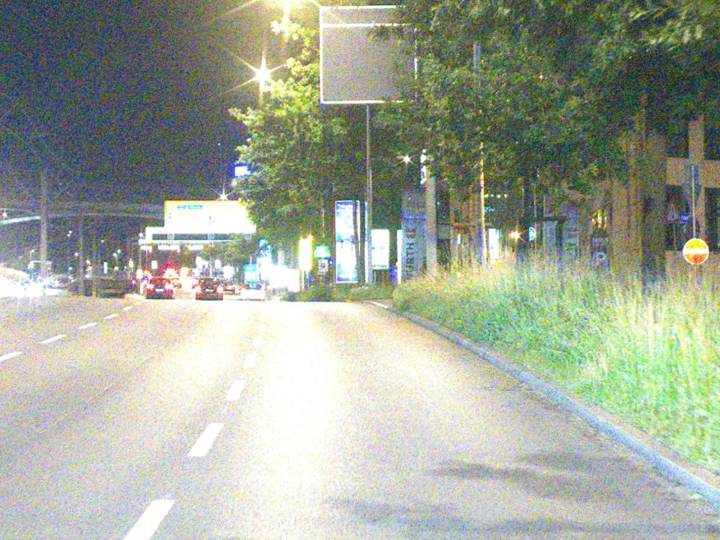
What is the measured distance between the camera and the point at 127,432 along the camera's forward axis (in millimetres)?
17978

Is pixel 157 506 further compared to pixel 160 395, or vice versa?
pixel 160 395

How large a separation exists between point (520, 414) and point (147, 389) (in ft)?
15.3

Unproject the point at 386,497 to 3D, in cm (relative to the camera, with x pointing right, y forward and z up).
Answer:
(16, 1351, -137)

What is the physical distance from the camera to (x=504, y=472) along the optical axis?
15124mm

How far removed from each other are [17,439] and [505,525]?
6082 millimetres

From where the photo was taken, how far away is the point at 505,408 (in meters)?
21.0

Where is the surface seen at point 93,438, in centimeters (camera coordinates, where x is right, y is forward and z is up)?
(-208, 1734, -131)

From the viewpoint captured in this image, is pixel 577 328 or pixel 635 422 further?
pixel 577 328

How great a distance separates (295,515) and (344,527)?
0.69 metres

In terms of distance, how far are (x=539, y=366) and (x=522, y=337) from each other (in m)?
4.12

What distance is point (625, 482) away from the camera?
14510mm

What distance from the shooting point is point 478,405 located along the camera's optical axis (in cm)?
2140

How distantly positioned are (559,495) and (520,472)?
149 centimetres

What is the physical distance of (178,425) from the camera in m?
18.8

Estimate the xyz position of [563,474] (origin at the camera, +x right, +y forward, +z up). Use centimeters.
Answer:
(138, 1499, -137)

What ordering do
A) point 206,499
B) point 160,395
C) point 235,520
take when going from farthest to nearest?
point 160,395, point 206,499, point 235,520

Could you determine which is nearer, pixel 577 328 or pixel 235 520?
pixel 235 520

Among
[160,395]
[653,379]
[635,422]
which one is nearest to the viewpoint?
[635,422]

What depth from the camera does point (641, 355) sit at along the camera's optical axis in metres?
20.9

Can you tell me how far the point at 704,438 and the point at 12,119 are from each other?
65.9 meters

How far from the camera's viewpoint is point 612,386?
72.2 ft

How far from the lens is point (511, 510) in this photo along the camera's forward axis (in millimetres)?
12913
